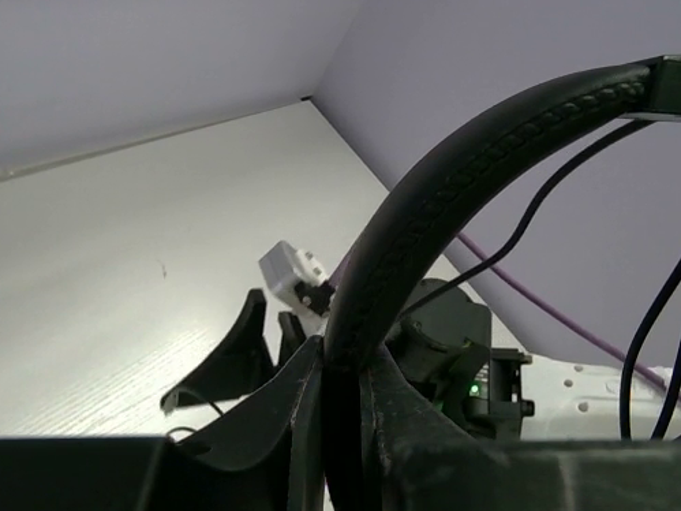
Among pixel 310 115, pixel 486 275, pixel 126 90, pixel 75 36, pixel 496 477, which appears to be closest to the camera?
pixel 496 477

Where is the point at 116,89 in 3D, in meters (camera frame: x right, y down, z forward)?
(-0.282, -0.209, 0.698)

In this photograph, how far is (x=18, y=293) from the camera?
1.931 ft

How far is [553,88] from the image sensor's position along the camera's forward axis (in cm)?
10.6

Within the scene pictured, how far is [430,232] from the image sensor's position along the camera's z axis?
109mm

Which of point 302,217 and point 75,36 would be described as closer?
point 75,36

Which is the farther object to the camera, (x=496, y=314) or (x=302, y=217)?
(x=496, y=314)

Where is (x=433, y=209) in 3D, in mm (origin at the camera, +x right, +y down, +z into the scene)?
(19, -9, 108)

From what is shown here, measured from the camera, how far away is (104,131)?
744mm

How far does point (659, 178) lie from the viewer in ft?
2.303

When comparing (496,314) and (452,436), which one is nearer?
(452,436)

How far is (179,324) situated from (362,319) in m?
0.579

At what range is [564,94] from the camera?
0.105 metres

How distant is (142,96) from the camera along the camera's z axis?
737mm

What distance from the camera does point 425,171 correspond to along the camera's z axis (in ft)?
0.362

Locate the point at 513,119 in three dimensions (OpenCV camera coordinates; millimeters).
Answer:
(34, -27, 105)

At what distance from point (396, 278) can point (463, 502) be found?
8.1 cm

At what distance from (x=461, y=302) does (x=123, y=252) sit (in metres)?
0.463

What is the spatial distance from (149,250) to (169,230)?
0.045 m

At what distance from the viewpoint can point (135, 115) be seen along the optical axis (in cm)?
75.8

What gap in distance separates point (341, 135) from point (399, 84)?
0.162 m

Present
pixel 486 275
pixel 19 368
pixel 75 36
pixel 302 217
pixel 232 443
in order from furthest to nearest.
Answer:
pixel 486 275
pixel 302 217
pixel 75 36
pixel 19 368
pixel 232 443

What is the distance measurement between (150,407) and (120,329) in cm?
9.8
